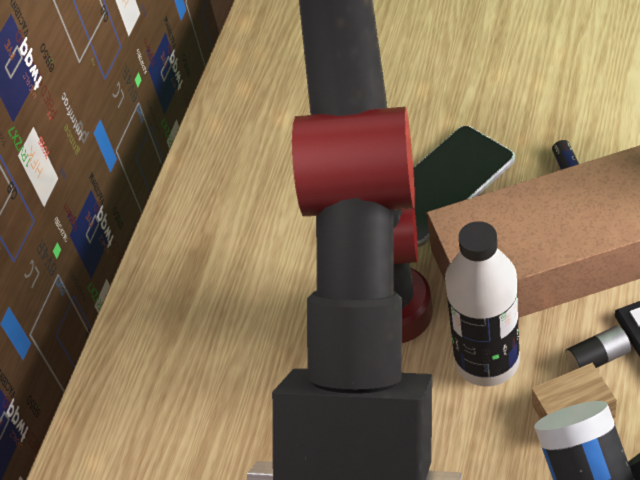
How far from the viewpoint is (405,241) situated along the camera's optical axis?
3.284 ft

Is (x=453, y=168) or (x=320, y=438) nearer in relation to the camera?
(x=320, y=438)

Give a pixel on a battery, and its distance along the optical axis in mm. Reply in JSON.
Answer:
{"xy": [599, 348], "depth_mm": 1039}

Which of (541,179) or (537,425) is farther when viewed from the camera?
(541,179)

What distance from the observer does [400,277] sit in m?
1.050

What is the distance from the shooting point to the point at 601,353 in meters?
1.039

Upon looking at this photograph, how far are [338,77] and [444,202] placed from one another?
563 millimetres

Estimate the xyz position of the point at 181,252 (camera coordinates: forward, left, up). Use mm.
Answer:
(1208, 139, -13)

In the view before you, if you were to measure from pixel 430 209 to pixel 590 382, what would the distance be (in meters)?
0.255

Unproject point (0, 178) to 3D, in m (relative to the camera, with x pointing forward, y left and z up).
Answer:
(1.104, 0.292, 0.056)

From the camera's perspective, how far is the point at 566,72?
128.3 centimetres

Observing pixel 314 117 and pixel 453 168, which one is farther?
pixel 453 168

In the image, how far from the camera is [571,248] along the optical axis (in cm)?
106.6

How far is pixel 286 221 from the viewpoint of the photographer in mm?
1213

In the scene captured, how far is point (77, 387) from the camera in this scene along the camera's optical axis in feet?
3.693

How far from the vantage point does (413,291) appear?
1.090m

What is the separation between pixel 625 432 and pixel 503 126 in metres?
0.371
